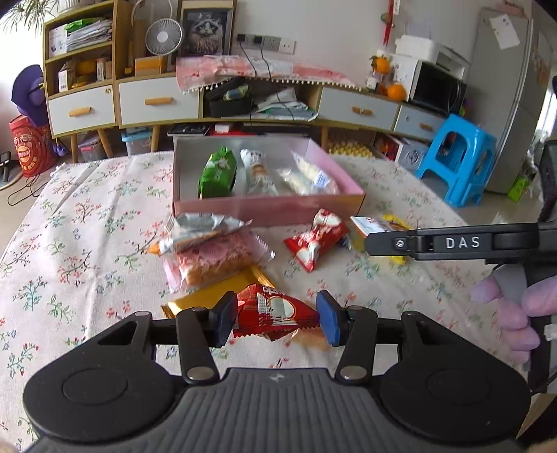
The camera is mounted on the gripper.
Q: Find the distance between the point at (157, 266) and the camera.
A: 250 mm
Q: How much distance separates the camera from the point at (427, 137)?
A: 1303 mm
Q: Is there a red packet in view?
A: yes
